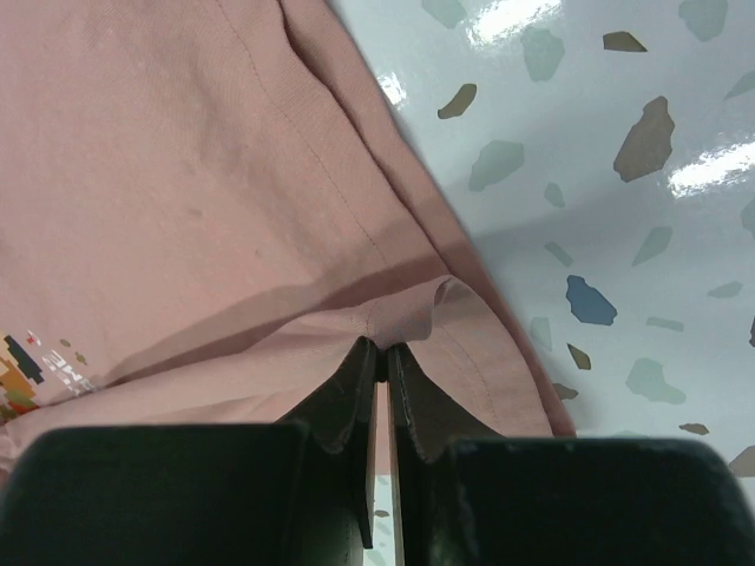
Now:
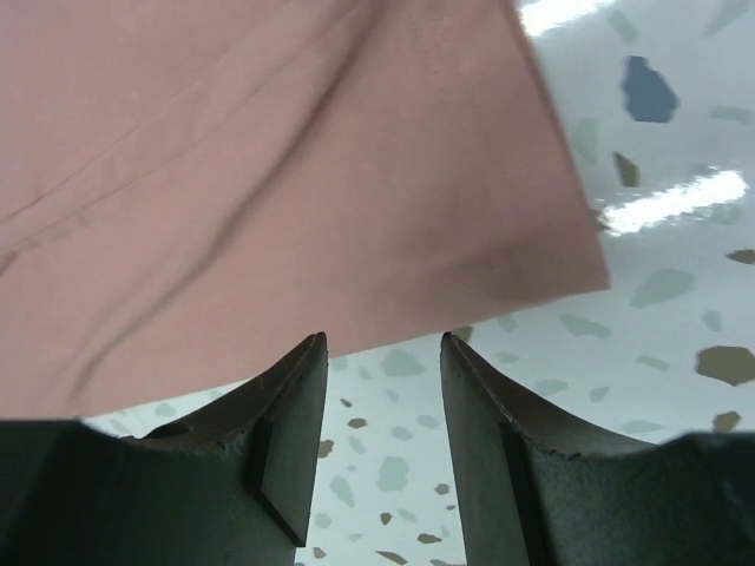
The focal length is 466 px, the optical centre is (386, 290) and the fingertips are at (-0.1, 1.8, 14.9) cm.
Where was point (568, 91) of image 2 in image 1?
[520, 297]
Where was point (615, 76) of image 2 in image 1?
[560, 289]
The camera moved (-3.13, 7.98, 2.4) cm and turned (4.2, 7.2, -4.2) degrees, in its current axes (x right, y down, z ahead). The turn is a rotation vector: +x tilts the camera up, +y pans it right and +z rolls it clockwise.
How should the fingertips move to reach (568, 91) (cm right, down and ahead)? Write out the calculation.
Match in image 1: (520, 297)
Lens distortion: small
Without the rotation = (520, 297) rotated by (-4.2, -7.2, 4.2) degrees = (457, 338)
Parallax in y = 338 − 91 = 247 px
Pixels from centre = 338 − 290 = 48 px
Depth = (focal length × move down − pixels from centre × move ahead) ÷ parallax = (466 × 7.98 − 48 × 2.4) ÷ 247 = (3718.68 − 115.2) ÷ 247 = 3603.48 ÷ 247 = 14.6 cm
Right of the camera = (x − centre x) × depth ÷ focal length = (568 − 386) × 14.6 ÷ 466 = 5.7 cm
Down from the camera = (y − centre y) × depth ÷ focal length = (91 − 290) × 14.6 ÷ 466 = -6.2 cm
Offset = (right, down, depth) − fingertips = (5.7, -6.2, 14.6) − (-0.1, 1.8, 14.9) = (5.8, -8.0, -0.3) cm
Between the fingers? no
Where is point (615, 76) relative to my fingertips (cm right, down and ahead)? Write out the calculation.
Match in image 1: (560, 289)
Lens distortion: small
Without the rotation = (560, 289) rotated by (-4.2, -7.2, 4.2) degrees = (495, 333)
Parallax in y = 333 − 76 = 257 px
Pixels from centre = 333 − 290 = 43 px
Depth = (focal length × move down − pixels from centre × move ahead) ÷ parallax = (466 × 7.98 − 43 × 2.4) ÷ 257 = (3718.68 − 103.2) ÷ 257 = 3615.48 ÷ 257 = 14.1 cm
Right of the camera = (x − centre x) × depth ÷ focal length = (615 − 386) × 14.1 ÷ 466 = 6.9 cm
Down from the camera = (y − centre y) × depth ÷ focal length = (76 − 290) × 14.1 ÷ 466 = -6.5 cm
Offset = (right, down, depth) − fingertips = (6.9, -6.5, 14.1) − (-0.1, 1.8, 14.9) = (7.0, -8.3, -0.8) cm
Between the fingers? no
